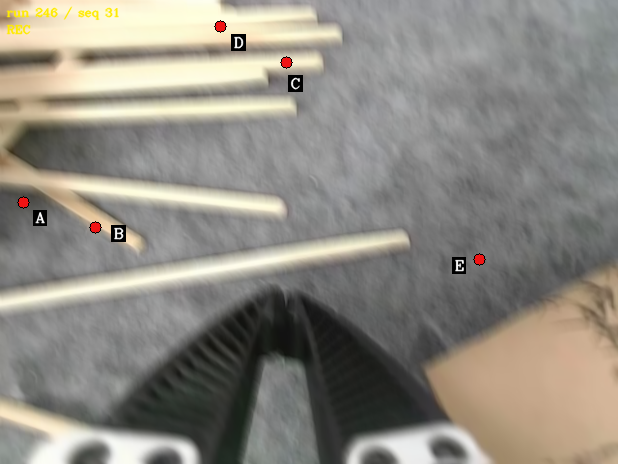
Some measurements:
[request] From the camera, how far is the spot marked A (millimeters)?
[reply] It's roughly 151 mm from the lens.
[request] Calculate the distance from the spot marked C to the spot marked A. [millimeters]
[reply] It's about 103 mm.
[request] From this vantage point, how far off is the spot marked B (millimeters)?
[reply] 149 mm or so.
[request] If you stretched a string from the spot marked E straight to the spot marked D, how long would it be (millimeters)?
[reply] Roughly 119 mm in a straight line.
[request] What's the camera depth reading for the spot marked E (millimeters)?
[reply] Somewhere near 144 mm.
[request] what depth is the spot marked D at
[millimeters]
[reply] Looks like 152 mm.
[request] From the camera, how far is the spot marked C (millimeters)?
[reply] About 153 mm from the camera.
